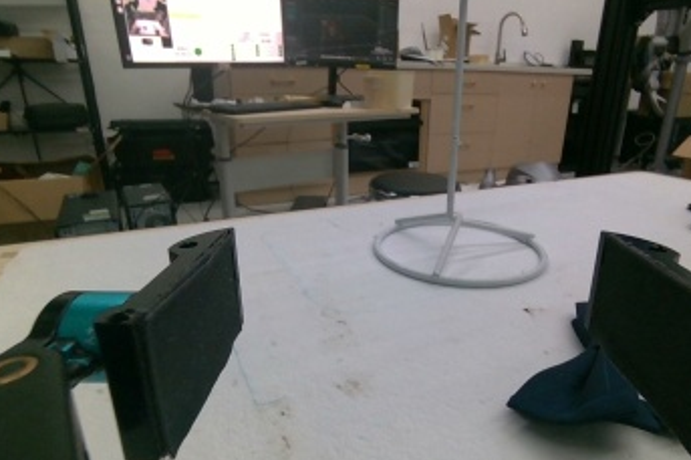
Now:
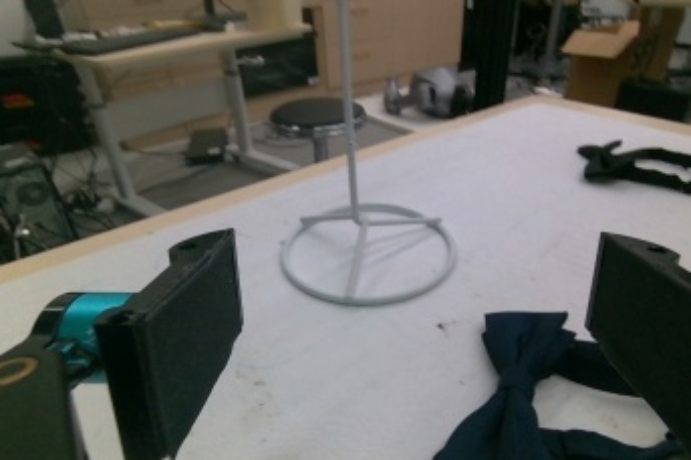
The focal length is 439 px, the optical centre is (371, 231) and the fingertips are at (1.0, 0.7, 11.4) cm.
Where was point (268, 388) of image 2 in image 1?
[350, 326]
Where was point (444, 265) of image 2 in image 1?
[533, 268]
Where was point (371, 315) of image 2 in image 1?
[456, 293]
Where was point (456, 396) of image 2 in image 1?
[539, 361]
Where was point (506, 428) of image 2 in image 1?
[595, 374]
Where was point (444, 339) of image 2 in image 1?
[529, 320]
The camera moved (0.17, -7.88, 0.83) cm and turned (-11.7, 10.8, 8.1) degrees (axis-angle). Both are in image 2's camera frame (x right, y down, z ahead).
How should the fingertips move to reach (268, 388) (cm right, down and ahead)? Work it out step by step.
Same point in image 1: (350, 326)
Lens distortion: small
Without the rotation = (350, 326) rotated by (11.7, -10.8, -8.1) degrees = (274, 244)
Disparity in y = 244 - 388 = -144 px
Pixels from centre = 244 - 231 = 13 px
Depth = (focal length * move down - pixels from centre * move ahead) / disparity = (439 * (-7.88) - 13 * 0.83) / (-144) = (-3459.32 - 10.79) / (-144) = -3470.11 / (-144) = 24.1 cm
Right of the camera = (x - centre x) * depth / focal length = (268 - 371) * 24.1 / 439 = -5.7 cm
Down from the camera = (y - centre y) * depth / focal length = (388 - 231) * 24.1 / 439 = 8.6 cm
Offset = (right, down, depth) - fingertips = (-5.7, 8.6, 24.1) - (1.0, 0.7, 11.4) = (-6.7, 7.9, 12.7) cm
Would the fingertips close on that exact spot? no
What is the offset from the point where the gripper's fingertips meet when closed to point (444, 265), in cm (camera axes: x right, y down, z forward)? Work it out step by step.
Same point in image 1: (533, 268)
Lens distortion: small
Without the rotation = (533, 268) rotated by (11.7, -10.8, -8.1) degrees = (442, 162)
Disparity in y = 162 - 265 = -103 px
Pixels from centre = 162 - 231 = -69 px
Depth = (focal length * move down - pixels from centre * move ahead) / disparity = (439 * (-7.88) - (-69) * 0.83) / (-103) = (-3459.32 - (-57.27)) / (-103) = -3402.05 / (-103) = 33.0 cm
Right of the camera = (x - centre x) * depth / focal length = (444 - 371) * 33.0 / 439 = 5.5 cm
Down from the camera = (y - centre y) * depth / focal length = (265 - 231) * 33.0 / 439 = 2.6 cm
Offset = (right, down, depth) - fingertips = (5.5, 2.6, 33.0) - (1.0, 0.7, 11.4) = (4.5, 1.9, 21.6) cm
Would the fingertips close on that exact spot? no
